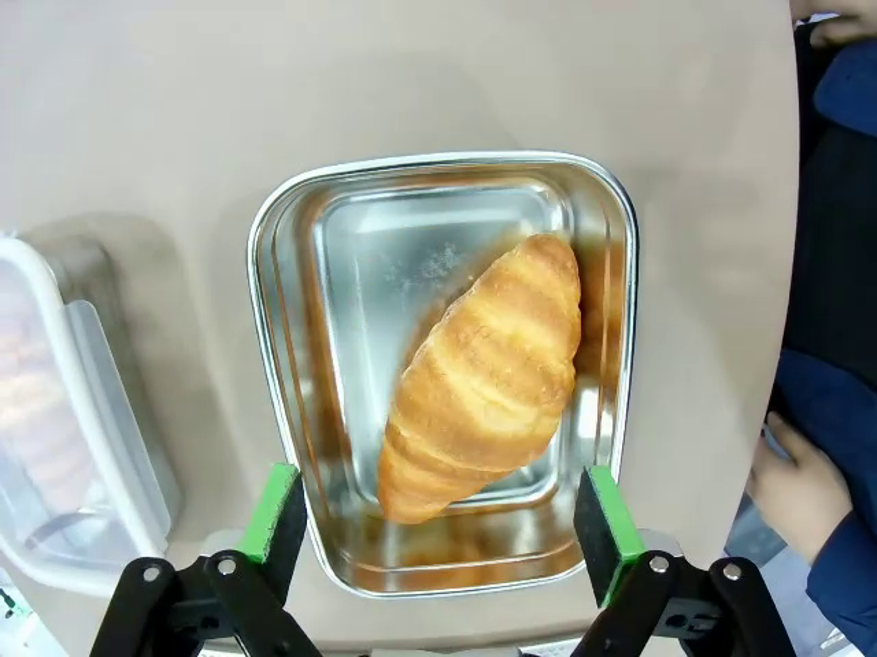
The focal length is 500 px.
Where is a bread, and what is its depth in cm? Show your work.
Pixel: (481, 377)
Edge pixels: (420, 345), (556, 429)
Size in pixels = √((556 − 420)² + (429 − 345)²) = 160 px
Real size ≈ 6.3 cm
Depth = focal length × real size / size in pixels = 500 × 6.3 / 160 = 19.7 cm
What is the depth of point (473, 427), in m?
0.183
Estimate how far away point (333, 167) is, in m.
0.144
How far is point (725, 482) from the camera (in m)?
0.263
